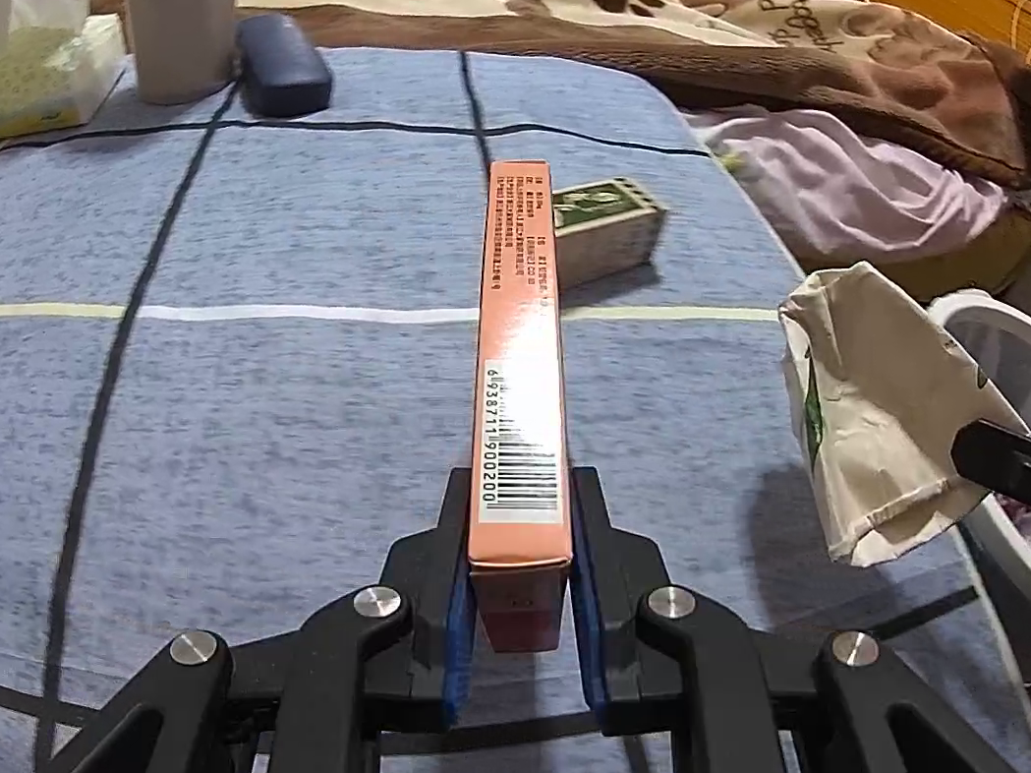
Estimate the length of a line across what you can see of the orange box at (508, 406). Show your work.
True size: about 1.5 cm
Edge pixels: (475, 406), (562, 406)
Apparent size = 562 - 475 = 87 px
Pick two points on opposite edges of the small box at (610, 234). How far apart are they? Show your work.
True size: about 4.2 cm
Edge pixels: (597, 182), (619, 271)
Apparent size = sqrt((619 - 597)^2 + (271 - 182)^2) = 92 px
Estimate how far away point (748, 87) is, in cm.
61.5
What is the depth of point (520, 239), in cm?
13.4
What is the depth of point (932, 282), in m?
0.80
